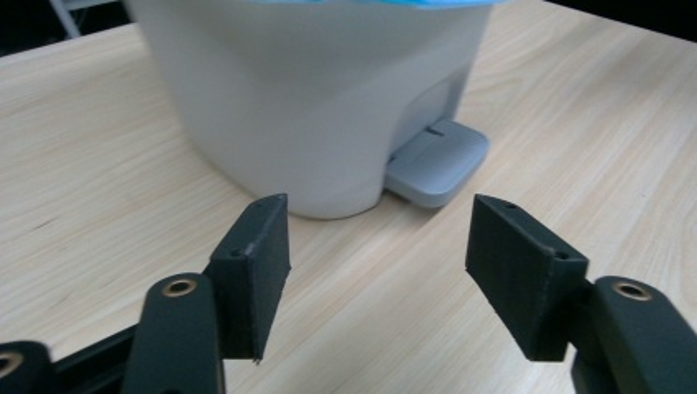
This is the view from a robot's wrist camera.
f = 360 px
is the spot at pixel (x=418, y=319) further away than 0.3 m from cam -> no
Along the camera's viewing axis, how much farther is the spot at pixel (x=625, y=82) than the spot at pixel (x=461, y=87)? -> approx. 0.097 m
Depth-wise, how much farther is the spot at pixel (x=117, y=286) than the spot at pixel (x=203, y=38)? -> approx. 0.029 m
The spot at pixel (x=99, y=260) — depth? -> approx. 0.191 m
